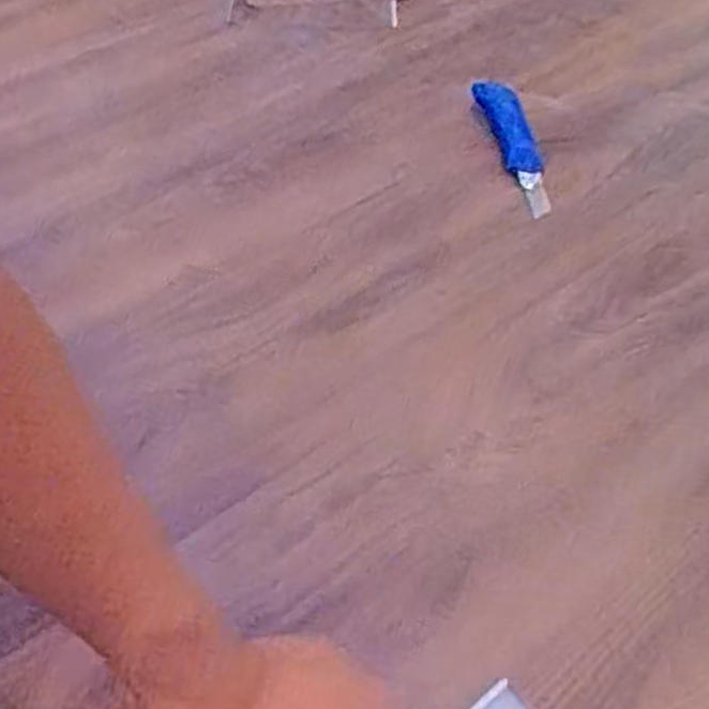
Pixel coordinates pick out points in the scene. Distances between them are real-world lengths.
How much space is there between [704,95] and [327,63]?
1.210ft

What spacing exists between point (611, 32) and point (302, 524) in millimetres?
651

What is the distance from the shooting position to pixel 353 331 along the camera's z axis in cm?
64.1

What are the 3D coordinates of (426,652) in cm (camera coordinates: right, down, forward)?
(4.1, 16.8, 49.0)

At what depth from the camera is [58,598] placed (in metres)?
0.34

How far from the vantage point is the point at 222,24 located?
3.048 ft

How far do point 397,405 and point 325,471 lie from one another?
74 mm

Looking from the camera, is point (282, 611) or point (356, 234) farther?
point (356, 234)

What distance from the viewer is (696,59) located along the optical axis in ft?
2.83

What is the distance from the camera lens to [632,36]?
897 mm

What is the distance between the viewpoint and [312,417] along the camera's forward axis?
58.8 cm

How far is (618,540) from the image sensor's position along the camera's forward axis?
0.54 m

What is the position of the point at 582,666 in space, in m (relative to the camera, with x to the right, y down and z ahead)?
(0.128, 0.175, 0.490)

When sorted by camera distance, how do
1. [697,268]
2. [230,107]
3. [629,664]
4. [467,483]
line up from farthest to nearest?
[230,107] > [697,268] > [467,483] > [629,664]

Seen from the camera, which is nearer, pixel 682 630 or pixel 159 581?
pixel 159 581

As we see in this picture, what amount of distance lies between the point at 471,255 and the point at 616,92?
26.7 cm

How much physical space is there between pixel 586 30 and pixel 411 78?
8.09 inches

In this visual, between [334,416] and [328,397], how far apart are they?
0.02 m

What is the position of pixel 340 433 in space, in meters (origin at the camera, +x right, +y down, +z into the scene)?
(-0.010, 0.053, 0.580)

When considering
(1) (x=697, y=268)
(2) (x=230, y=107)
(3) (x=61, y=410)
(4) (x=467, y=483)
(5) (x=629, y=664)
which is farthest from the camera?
(2) (x=230, y=107)

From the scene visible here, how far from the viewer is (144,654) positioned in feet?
1.11

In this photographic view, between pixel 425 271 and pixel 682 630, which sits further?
pixel 425 271

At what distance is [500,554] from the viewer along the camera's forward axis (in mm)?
531
